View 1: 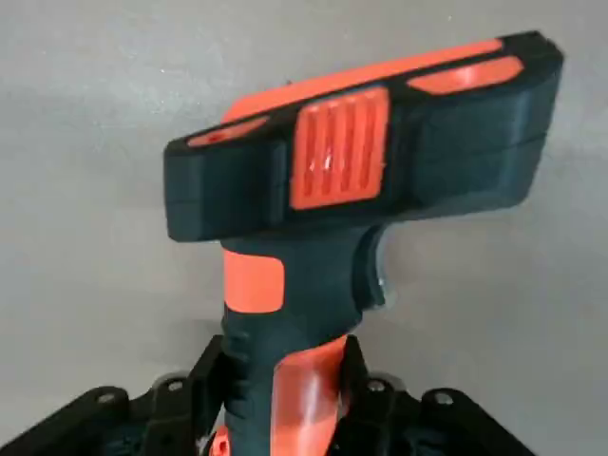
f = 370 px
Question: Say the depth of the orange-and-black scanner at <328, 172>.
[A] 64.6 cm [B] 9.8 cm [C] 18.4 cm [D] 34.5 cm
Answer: B

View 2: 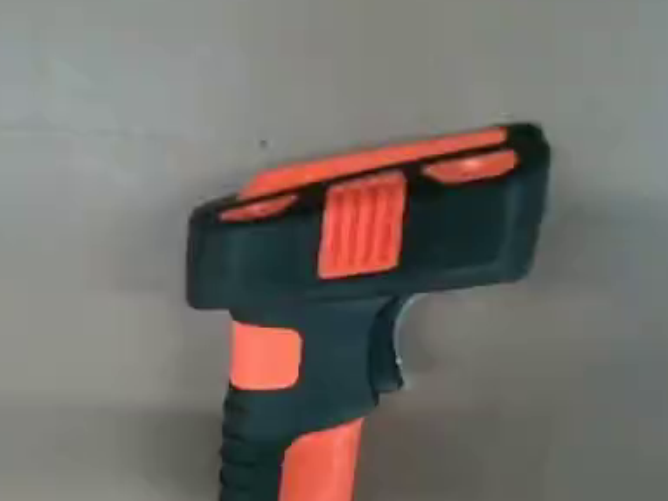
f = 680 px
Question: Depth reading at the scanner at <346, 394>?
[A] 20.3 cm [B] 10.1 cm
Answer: A

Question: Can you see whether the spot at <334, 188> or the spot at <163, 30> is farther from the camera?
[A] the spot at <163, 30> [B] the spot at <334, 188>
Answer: A

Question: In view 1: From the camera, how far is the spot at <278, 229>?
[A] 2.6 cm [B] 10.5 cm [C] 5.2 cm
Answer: B

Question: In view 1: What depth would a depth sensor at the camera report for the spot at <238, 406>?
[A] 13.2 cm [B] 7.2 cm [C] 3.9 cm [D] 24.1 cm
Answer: A

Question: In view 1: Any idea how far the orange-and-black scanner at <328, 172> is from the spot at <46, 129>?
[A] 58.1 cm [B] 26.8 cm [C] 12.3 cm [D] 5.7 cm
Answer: C

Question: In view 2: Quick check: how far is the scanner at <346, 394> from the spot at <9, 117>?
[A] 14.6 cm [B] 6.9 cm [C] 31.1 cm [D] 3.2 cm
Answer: A

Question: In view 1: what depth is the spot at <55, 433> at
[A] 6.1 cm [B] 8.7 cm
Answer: B

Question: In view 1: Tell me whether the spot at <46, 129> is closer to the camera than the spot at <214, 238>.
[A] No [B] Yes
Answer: A

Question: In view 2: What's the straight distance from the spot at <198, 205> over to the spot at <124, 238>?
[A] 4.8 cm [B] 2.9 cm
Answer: B

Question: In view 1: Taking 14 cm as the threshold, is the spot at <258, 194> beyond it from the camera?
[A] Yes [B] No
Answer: B

